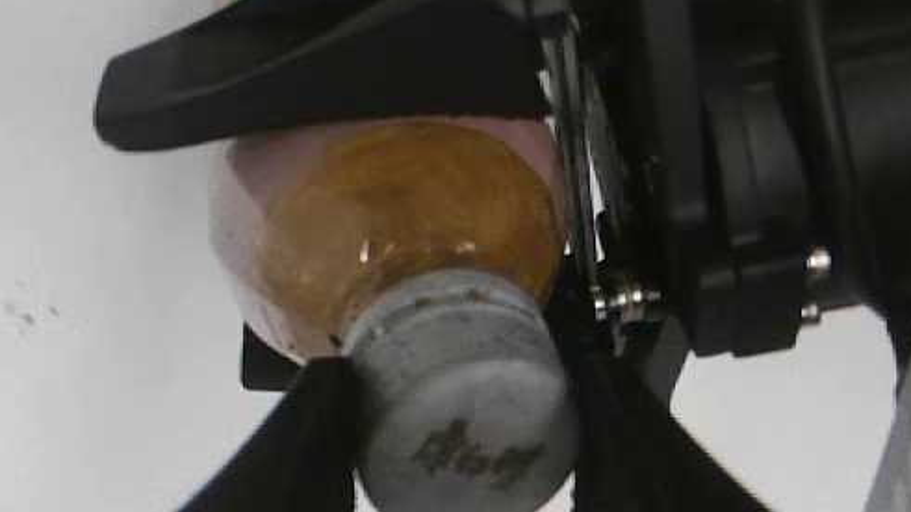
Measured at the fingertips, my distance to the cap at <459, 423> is 1.7 centimeters.
